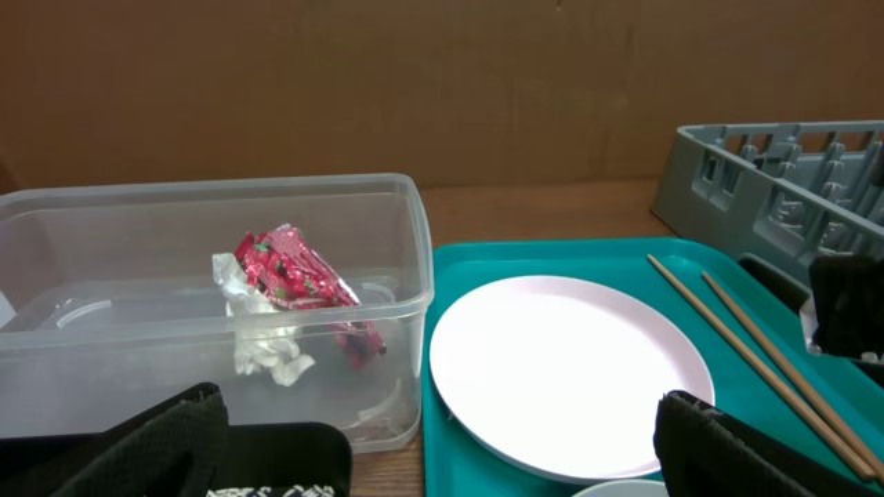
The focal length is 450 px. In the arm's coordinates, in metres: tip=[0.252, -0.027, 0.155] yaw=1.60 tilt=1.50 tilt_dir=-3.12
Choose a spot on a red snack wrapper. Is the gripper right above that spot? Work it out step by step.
Red snack wrapper: at (286, 269)
Going straight down, the gripper lands: below the image
Offset right in the image ≈ -0.106 m
Offset up in the image ≈ 0.197 m
Image right, in the arm's axes = (cos(yaw), sin(yaw)) = (cos(1.60), sin(1.60)) = (-0.029, 1.000)
Image up, in the arm's axes = (-sin(yaw), cos(yaw)) = (-1.000, -0.029)
Move = offset right × image right + offset up × image up = -0.106 × (-0.029, 1.000) + 0.197 × (-1.000, -0.029) = (-0.194, -0.112) m
Target = tip + move = (0.252, -0.027) + (-0.194, -0.112) = (0.058, -0.139) m
Distance to move = √((-0.194)² + (-0.112)²) = 0.224 m
Lined up (within 0.02 m)? 0.224 ≥ 0.02, so no
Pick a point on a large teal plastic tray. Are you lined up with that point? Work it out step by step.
Large teal plastic tray: at (467, 471)
Going straight down, the gripper lands: below the image
Offset right in the image ≈ 0.019 m
Offset up in the image ≈ 0.091 m
Image right, in the arm's axes = (cos(yaw), sin(yaw)) = (cos(1.60), sin(1.60)) = (-0.029, 1.000)
Image up, in the arm's axes = (-sin(yaw), cos(yaw)) = (-1.000, -0.029)
Move = offset right × image right + offset up × image up = 0.019 × (-0.029, 1.000) + 0.091 × (-1.000, -0.029) = (-0.092, 0.016) m
Target = tip + move = (0.252, -0.027) + (-0.092, 0.016) = (0.160, -0.011) m
Distance to move = √((-0.092)² + 0.016²) = 0.093 m
Lined up (within 0.02 m)? 0.093 ≥ 0.02, so no
